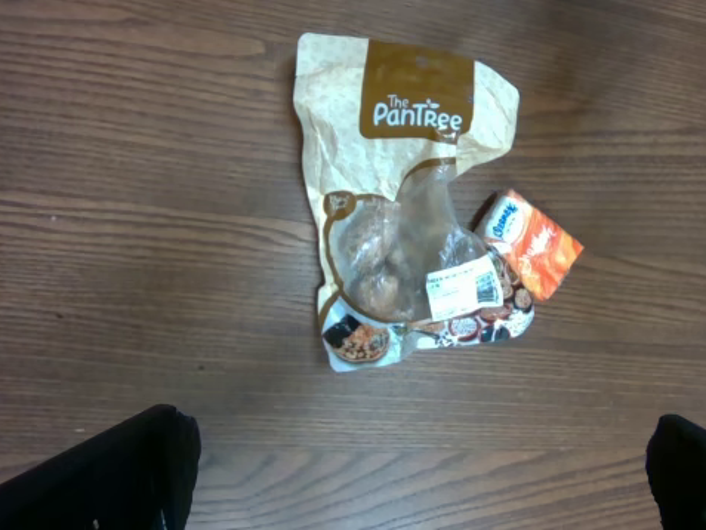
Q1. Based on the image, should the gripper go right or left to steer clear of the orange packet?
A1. left

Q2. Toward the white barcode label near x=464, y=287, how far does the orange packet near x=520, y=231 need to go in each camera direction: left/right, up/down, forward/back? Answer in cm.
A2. left by 4.4; down by 3.9; back by 3.7

